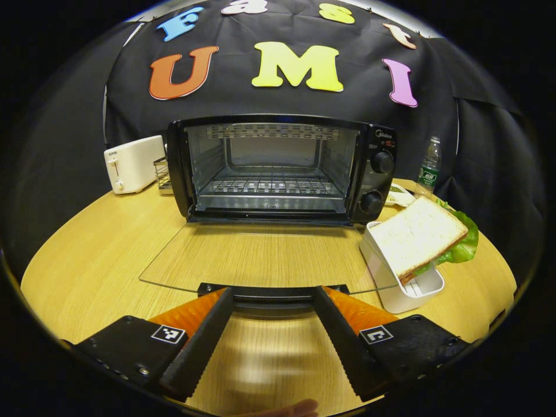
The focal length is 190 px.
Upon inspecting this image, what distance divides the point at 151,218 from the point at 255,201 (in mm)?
219

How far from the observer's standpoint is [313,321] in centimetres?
14.6

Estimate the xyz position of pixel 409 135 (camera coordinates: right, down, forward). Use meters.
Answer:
(0.549, -0.352, 0.569)

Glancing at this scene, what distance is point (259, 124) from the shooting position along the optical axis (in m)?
0.207

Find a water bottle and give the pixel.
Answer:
(430, 167)

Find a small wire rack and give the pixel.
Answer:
(162, 172)

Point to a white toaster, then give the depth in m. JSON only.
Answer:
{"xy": [131, 164], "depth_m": 0.349}

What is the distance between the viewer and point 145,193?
409 millimetres

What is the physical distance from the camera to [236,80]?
476mm

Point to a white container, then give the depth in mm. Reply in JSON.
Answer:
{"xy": [401, 292], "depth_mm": 127}

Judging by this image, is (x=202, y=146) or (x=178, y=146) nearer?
(x=178, y=146)

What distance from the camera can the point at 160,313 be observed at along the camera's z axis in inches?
5.25

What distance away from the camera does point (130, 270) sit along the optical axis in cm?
17.8

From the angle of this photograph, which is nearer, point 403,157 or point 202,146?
point 202,146

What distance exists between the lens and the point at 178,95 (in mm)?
475

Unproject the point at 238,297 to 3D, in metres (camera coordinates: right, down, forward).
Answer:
(-0.033, 0.083, 0.133)

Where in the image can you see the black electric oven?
(279, 168)

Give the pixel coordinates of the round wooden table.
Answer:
[99, 255]

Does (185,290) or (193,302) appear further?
(185,290)

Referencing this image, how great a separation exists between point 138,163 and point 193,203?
0.287 meters

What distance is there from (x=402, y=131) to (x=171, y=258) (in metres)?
0.861

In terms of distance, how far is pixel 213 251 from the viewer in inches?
9.28

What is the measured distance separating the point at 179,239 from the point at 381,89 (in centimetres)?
83.9
